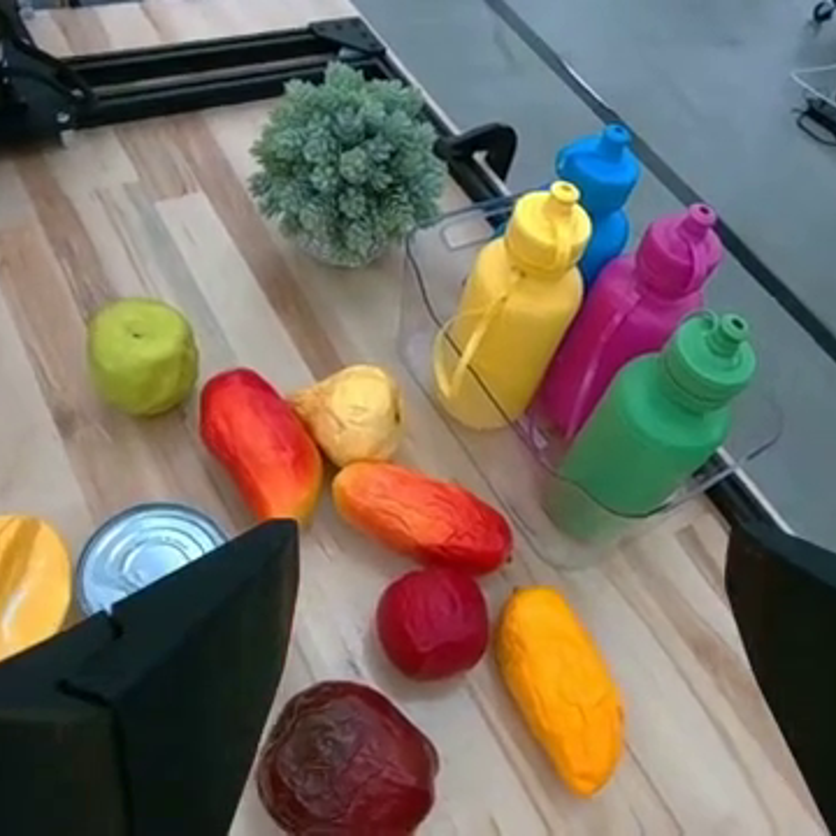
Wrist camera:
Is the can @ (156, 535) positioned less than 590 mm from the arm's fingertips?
Yes
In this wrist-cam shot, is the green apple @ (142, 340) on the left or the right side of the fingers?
Looks like left.
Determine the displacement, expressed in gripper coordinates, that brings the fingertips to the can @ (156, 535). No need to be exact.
Go 177 mm left, 161 mm down and 292 mm forward.
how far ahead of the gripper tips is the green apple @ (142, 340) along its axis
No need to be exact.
I'd say 366 mm.
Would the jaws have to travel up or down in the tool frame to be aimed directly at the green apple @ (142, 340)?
It's down.
